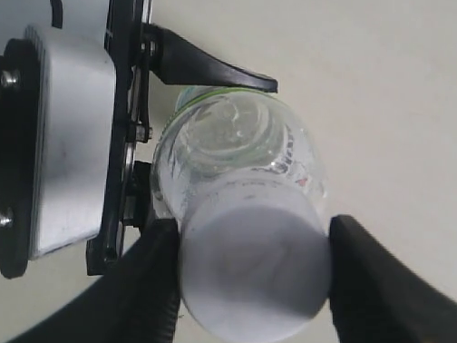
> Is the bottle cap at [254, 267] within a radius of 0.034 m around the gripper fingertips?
Yep
